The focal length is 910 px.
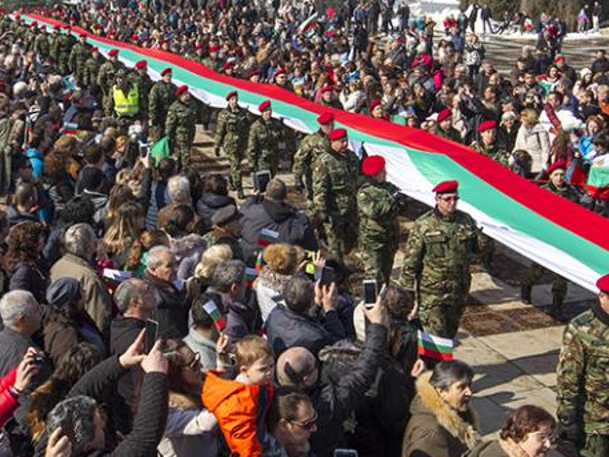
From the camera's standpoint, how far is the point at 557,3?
153 ft

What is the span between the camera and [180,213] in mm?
7004

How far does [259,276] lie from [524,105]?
7.74m

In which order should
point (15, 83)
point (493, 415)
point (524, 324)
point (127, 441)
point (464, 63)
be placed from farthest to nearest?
point (464, 63), point (15, 83), point (524, 324), point (493, 415), point (127, 441)

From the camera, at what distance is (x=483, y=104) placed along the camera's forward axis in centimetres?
1368

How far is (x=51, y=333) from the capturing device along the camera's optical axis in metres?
5.13

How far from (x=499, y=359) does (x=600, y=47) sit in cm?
3139

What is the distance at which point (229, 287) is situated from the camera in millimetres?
5559

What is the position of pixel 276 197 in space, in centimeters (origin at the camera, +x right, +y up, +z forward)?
(-23, 25, 744)

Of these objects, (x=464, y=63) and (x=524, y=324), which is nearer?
(x=524, y=324)

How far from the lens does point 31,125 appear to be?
10.5 meters

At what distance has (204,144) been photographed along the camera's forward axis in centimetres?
1717

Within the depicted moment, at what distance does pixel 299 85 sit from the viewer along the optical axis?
644 inches

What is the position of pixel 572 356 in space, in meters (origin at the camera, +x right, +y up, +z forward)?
(1.55, -0.73, 5.35)

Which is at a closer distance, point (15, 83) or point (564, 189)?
point (564, 189)

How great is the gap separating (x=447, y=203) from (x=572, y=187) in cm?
386

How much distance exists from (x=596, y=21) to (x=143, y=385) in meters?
42.9

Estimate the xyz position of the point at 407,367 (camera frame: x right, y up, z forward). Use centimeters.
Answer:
(58, -78, 522)

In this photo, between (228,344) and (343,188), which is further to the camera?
(343,188)

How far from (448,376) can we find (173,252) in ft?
7.65

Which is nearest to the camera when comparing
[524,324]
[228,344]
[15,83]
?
[228,344]

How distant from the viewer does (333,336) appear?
5.44 meters

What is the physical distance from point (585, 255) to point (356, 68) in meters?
11.8
